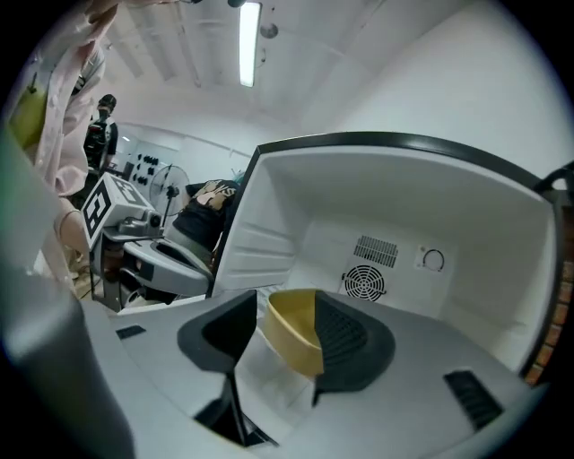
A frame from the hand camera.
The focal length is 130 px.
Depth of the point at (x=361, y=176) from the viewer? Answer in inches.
6 inches
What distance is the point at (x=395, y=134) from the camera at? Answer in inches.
4 inches
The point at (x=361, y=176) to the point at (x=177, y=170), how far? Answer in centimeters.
273 centimeters
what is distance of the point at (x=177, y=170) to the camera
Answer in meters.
1.82 meters
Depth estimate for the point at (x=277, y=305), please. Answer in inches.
7 inches
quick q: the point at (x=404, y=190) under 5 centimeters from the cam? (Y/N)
N
